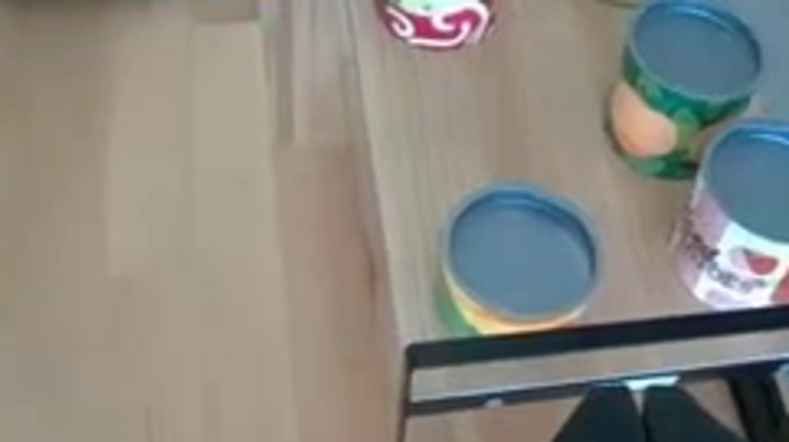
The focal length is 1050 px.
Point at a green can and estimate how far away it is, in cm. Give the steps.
Position in the image: (689, 63)
Edge pixels: (622, 70), (748, 104)
Size in the image = sqrt((748 - 622)^2 + (104 - 70)^2) = 131 px
Actual size ≈ 5.7 cm
Depth = focal length * actual size / size in the image = 1050 * 5.7 / 131 = 45.7 cm
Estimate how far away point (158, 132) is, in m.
0.643
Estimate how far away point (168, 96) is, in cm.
66.1
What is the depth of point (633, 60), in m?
0.461
